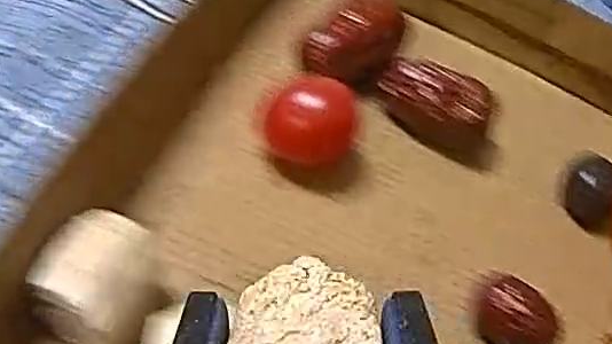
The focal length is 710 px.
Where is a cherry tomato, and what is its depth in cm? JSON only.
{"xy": [312, 119], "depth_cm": 21.5}
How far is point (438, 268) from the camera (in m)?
0.219
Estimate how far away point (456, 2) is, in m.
0.314
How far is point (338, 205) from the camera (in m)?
0.225
